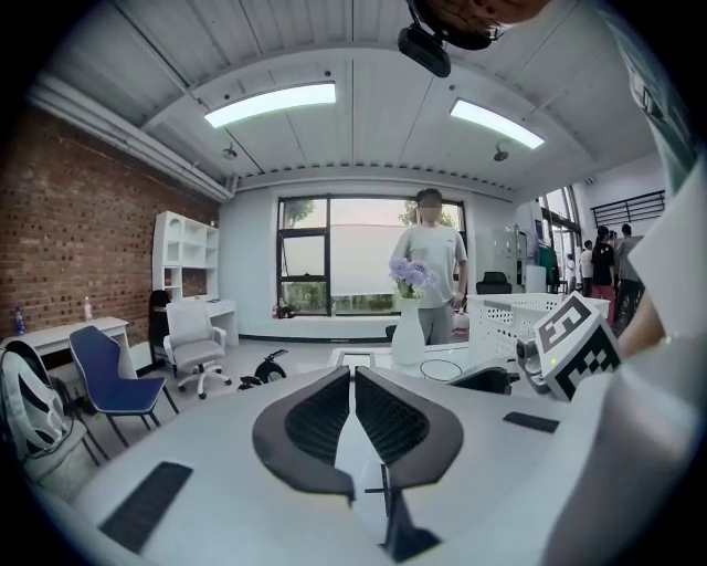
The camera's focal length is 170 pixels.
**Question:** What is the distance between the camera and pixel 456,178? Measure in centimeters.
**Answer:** 239.9

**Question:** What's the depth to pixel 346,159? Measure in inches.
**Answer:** 88.1

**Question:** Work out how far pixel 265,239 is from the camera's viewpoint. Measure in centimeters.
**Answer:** 255.9

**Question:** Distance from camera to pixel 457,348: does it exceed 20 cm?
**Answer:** yes

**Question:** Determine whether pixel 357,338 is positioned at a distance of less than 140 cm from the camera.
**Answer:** no

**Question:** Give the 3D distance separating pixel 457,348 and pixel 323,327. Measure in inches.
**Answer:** 91.5

